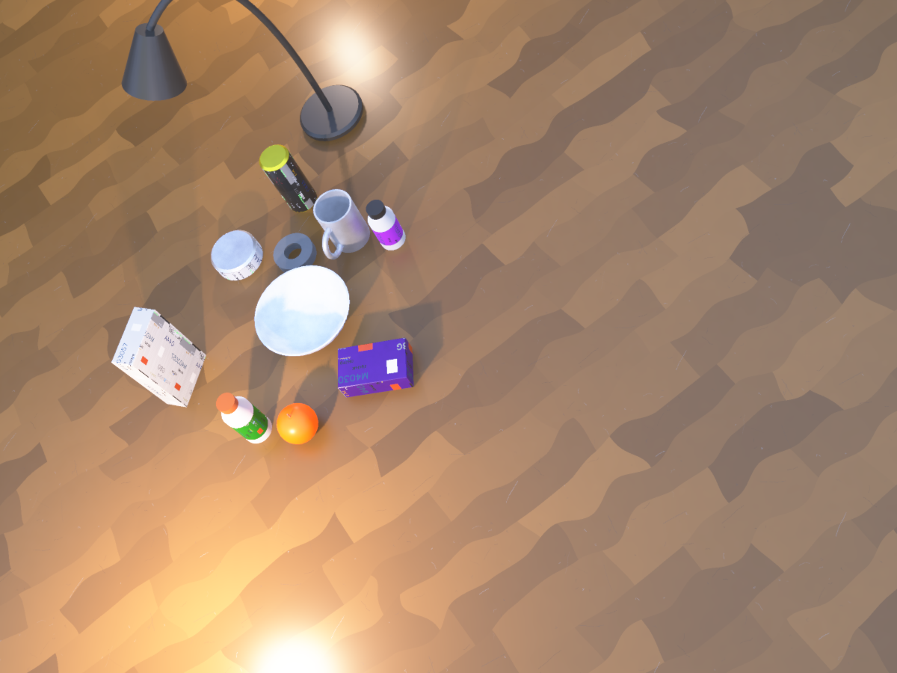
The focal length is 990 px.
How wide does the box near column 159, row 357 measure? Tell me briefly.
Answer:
Close to 0.10 meters.
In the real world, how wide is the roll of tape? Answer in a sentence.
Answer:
That'd be about 0.07 meters.
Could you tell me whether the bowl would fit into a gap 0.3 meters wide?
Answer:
Yes.
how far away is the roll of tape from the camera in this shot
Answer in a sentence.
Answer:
The roll of tape sits about 1.70 meters away.
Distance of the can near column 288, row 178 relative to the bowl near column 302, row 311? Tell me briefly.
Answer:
About 0.22 meters.
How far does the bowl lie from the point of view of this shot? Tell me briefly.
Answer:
1.64 meters, roughly.
